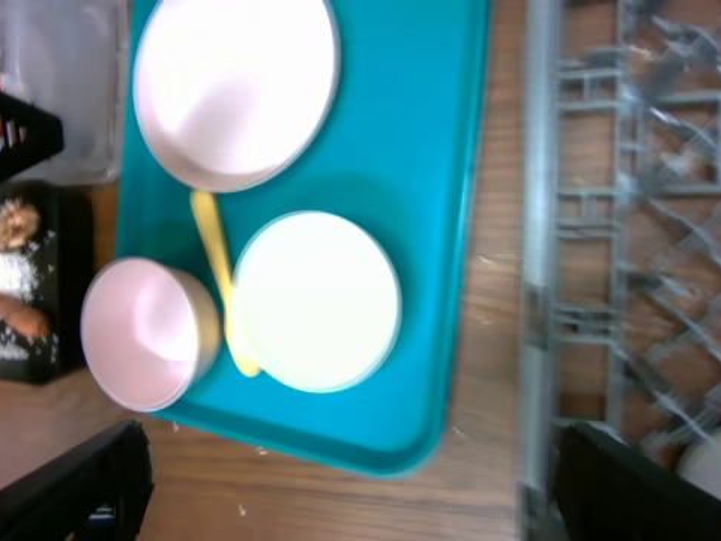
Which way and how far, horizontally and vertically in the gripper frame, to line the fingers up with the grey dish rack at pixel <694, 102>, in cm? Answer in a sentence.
It's 19.3 centimeters to the right and 4.3 centimeters up.

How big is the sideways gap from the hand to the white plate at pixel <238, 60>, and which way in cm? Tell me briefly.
About 9.5 centimeters to the left, I think.

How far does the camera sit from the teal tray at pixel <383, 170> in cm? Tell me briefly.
35.3 centimeters or so.

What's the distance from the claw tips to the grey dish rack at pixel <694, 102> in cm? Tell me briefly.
29.4 centimeters from the fingertips.

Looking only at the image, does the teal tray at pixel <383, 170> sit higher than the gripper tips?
Yes.

